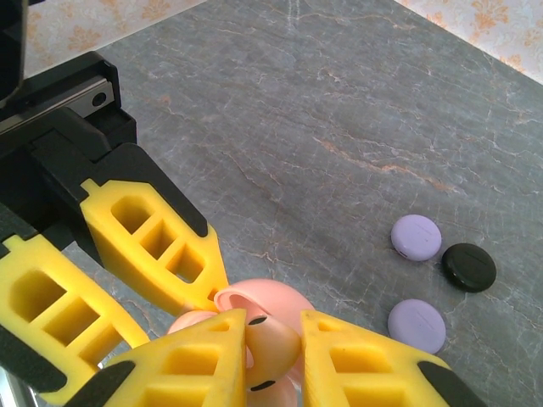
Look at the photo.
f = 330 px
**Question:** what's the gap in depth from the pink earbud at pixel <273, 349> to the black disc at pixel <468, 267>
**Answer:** Close to 23.3 cm.

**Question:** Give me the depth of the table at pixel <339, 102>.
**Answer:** Approximately 45.7 cm.

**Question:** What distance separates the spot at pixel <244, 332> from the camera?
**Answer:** Roughly 7.9 cm.

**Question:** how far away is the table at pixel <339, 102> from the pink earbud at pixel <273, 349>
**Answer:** Around 42.0 cm.

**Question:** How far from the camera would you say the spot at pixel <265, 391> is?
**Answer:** 9.7 cm, roughly.

